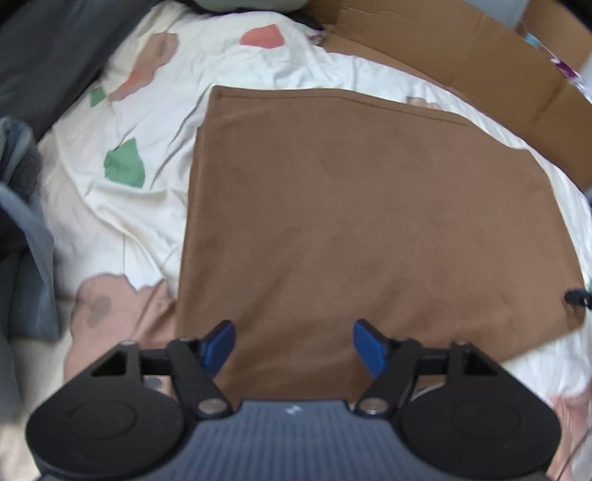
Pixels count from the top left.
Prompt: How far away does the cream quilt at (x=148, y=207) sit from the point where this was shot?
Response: 21.8 cm.

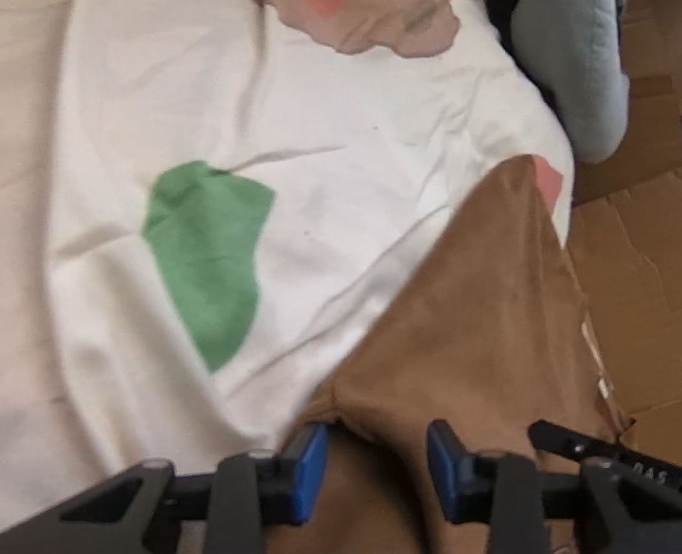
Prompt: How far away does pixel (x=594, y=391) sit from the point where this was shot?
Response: 39.1 cm.

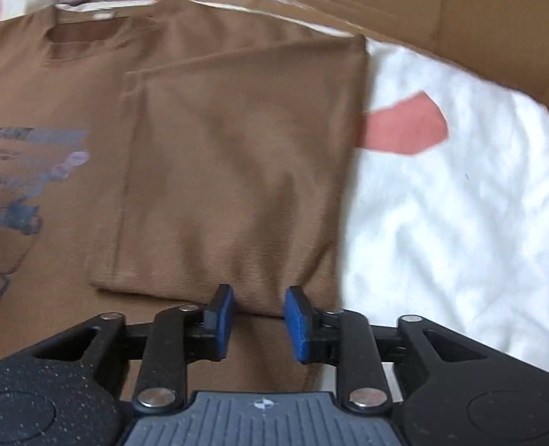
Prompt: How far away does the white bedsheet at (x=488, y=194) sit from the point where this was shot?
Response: 19.7 cm.

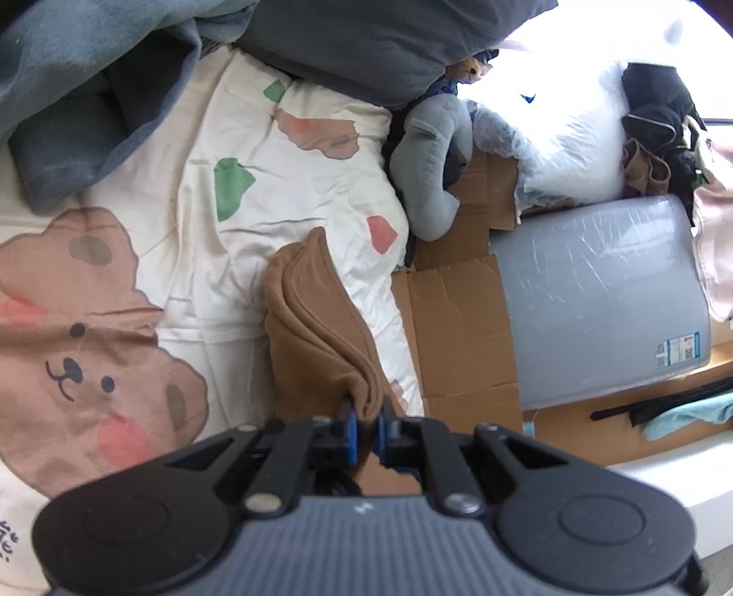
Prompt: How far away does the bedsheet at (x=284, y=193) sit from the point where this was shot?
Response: 35.7 cm.

